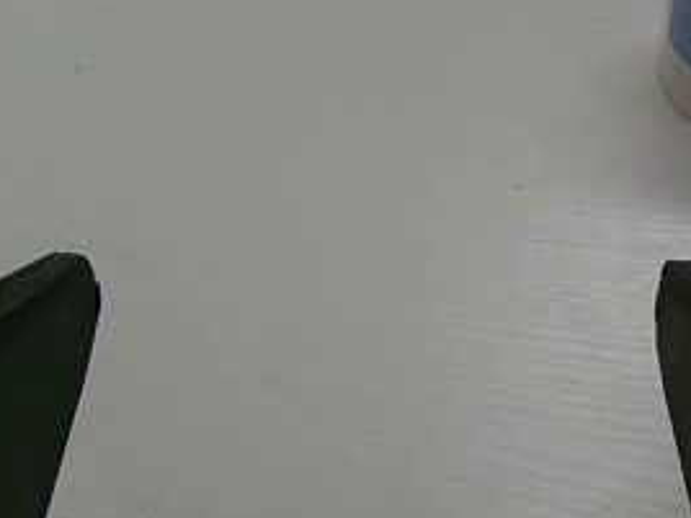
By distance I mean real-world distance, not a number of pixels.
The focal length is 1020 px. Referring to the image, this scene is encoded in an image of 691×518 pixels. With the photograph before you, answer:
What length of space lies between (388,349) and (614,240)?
96 millimetres

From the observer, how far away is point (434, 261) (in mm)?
400

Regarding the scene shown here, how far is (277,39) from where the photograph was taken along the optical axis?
17.71 inches

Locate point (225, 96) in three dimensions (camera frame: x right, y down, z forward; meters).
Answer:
(-0.053, -0.072, 0.447)

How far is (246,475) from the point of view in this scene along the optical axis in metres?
0.392

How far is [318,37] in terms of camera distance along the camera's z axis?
1.460 ft

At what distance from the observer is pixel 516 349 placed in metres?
0.381

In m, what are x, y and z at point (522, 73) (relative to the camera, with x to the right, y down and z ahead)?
(0.074, -0.078, 0.416)

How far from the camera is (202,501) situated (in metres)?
0.393

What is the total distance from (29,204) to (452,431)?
21.3 centimetres

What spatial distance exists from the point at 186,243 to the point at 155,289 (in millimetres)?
23

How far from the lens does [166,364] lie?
41.4cm

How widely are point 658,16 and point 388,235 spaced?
14.5cm

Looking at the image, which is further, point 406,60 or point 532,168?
point 406,60

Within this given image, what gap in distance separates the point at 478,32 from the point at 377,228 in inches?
3.81

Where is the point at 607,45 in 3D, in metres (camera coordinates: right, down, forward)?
(0.109, -0.089, 0.410)

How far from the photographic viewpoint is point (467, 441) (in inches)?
14.75

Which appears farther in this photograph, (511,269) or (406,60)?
(406,60)

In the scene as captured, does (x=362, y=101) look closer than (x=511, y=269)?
No

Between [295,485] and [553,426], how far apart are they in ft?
0.321

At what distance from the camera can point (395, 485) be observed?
377mm
